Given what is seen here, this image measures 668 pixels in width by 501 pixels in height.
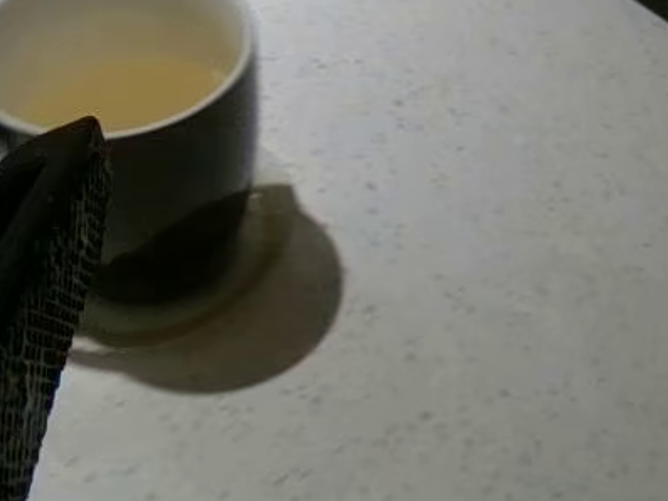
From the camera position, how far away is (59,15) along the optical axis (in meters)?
0.389

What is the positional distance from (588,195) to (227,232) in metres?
0.149

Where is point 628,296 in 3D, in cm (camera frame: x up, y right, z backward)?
(-1.8, 11.3, -40.7)

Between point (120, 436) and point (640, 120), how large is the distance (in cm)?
25.8

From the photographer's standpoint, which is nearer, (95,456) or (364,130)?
(95,456)

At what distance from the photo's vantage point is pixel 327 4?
52.7cm

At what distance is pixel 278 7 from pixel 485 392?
0.766 ft

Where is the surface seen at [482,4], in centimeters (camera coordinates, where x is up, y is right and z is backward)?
(12.1, 7.4, -52.7)

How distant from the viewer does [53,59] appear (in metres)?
0.389

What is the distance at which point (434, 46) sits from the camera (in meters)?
0.506

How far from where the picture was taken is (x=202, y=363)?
0.391 meters

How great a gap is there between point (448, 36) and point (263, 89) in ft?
0.307

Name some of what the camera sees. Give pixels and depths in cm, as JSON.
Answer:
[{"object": "black cup", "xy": [138, 158], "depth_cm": 34.3}]

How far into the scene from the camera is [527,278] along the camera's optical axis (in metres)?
0.414

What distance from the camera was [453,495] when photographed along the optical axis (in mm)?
355

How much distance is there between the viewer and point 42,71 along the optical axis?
1.267ft
